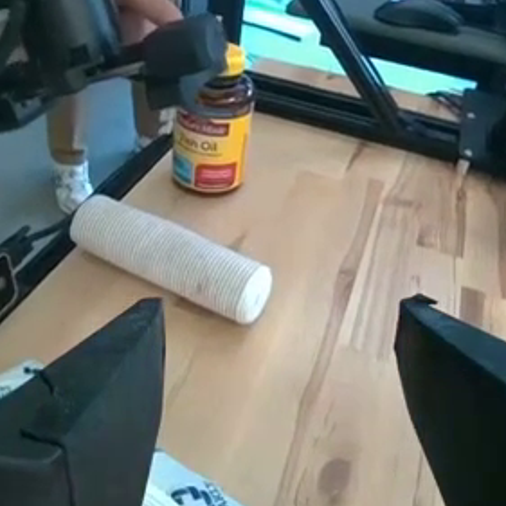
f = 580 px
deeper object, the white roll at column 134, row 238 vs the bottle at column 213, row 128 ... bottle
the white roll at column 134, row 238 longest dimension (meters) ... 0.165
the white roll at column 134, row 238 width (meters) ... 0.046
